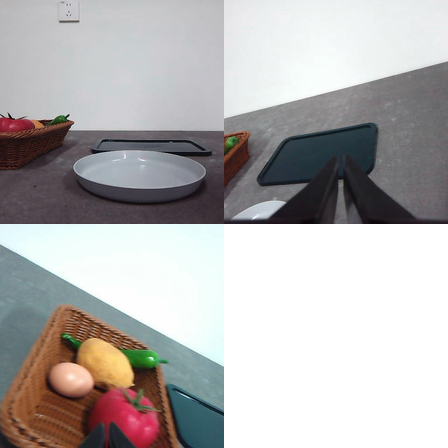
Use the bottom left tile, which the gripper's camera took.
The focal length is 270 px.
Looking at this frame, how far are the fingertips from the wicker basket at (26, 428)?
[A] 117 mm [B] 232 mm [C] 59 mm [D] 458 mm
A
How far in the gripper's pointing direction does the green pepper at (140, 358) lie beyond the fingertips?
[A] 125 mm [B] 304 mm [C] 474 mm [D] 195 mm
B
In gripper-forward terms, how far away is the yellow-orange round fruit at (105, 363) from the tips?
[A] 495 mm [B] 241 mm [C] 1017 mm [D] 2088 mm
B
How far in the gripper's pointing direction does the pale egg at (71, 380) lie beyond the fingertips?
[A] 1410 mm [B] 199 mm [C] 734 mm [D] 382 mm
B
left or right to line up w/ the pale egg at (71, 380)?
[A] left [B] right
A
